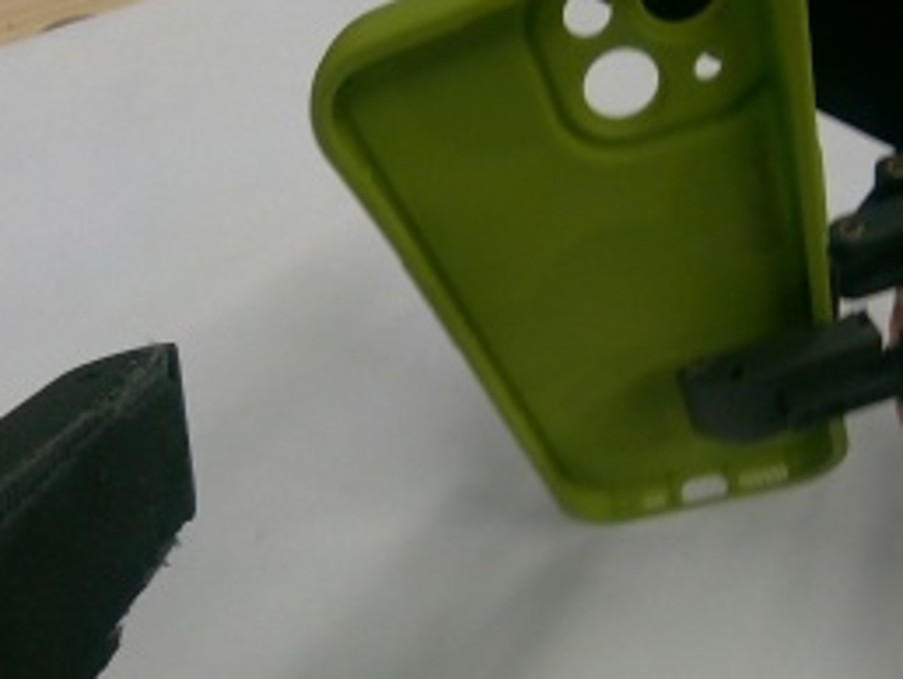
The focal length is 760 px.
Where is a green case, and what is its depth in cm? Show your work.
Position in the image: (561, 103)
Edge pixels: (405, 260), (819, 169)
Apparent span = sqrt((819 - 405)**2 + (260 - 169)**2) = 424 px
Real span ~ 7.6 cm
Distance = focal length * real span / apparent span = 760 * 7.6 / 424 = 13.6 cm
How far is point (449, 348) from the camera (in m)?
0.273
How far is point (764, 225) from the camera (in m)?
0.147
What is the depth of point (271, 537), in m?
0.214
